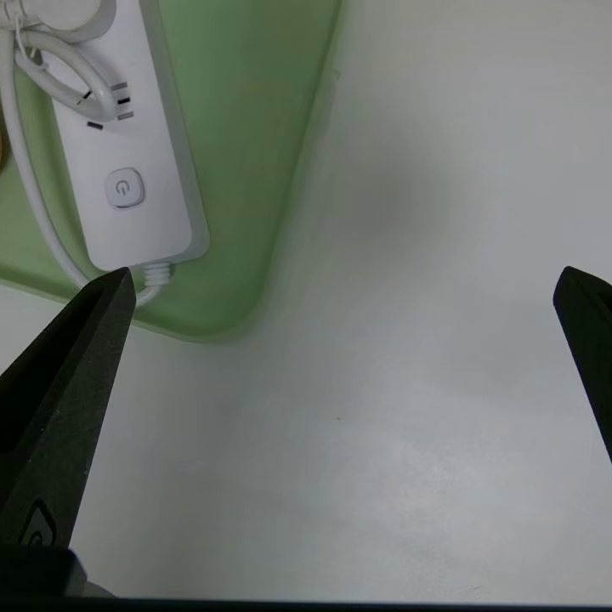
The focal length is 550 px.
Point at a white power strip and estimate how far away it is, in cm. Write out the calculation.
Location: (130, 158)
Edges: (101, 37), (151, 261)
Apparent span = √((151 − 101)² + (261 − 37)²) = 230 px
Physical span ≈ 9.8 cm
Depth = focal length × physical span ÷ apparent span = 550 × 9.8 ÷ 230 = 23.4 cm
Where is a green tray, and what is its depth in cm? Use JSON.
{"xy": [251, 45], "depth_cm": 25.8}
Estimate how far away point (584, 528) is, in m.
0.255
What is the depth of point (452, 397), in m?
0.259
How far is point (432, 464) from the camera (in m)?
0.262
